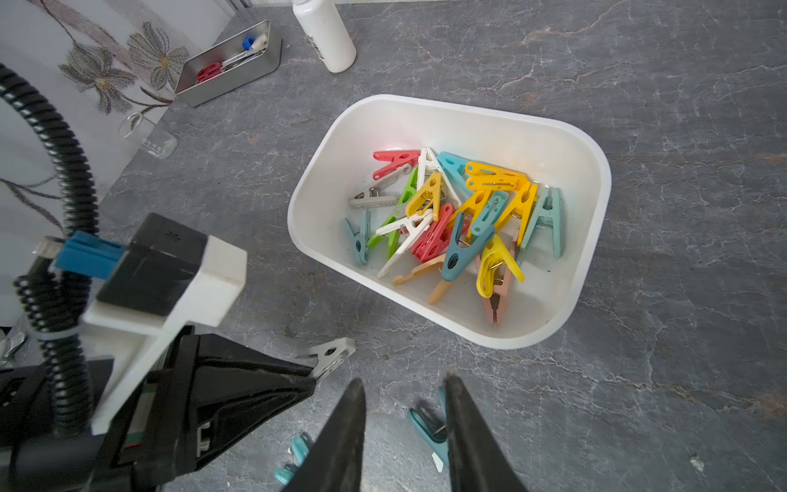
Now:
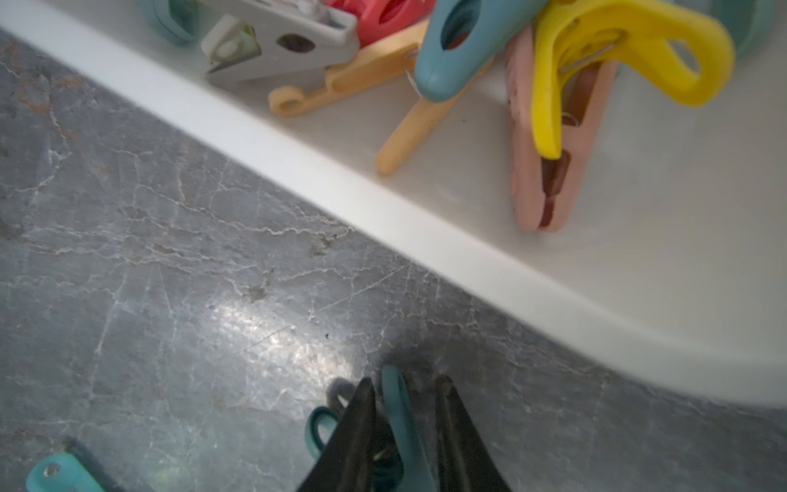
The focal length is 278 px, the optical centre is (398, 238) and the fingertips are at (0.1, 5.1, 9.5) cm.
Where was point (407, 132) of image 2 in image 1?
[439, 289]
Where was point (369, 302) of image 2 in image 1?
[432, 360]
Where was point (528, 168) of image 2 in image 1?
[485, 300]
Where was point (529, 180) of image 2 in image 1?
[486, 304]
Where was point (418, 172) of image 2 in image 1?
[447, 303]
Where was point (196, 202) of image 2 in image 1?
[363, 319]
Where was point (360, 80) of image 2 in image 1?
[422, 272]
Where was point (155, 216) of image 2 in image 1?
[347, 325]
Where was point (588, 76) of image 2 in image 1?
[501, 268]
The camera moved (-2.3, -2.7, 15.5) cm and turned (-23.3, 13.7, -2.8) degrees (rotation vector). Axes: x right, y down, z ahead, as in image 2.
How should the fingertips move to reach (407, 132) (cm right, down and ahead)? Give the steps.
In image 1: (439, 289)
Lens distortion: small, but non-square pixels can throw off triangulation
Depth ≈ 8.3 cm
Right of the camera ≈ 0.3 cm
Down from the camera ≈ -3.0 cm
Offset = (right, down, depth) - fingertips = (0.3, -3.0, 8.3) - (0.1, 5.1, 9.5) = (0.2, -8.1, -1.2) cm
Between the fingers? no
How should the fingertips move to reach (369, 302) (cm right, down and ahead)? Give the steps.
In image 1: (432, 360)
Lens distortion: small, but non-square pixels can throw off triangulation
Depth ≈ 10.1 cm
Right of the camera = (x - centre x) · depth / focal length = (369 - 398) · 10.1 / 278 = -1.1 cm
Down from the camera = (y - centre y) · depth / focal length = (302 - 238) · 10.1 / 278 = 2.3 cm
Offset = (right, down, depth) - fingertips = (-1.1, 2.3, 10.1) - (0.1, 5.1, 9.5) = (-1.2, -2.8, 0.6) cm
Between the fingers? no
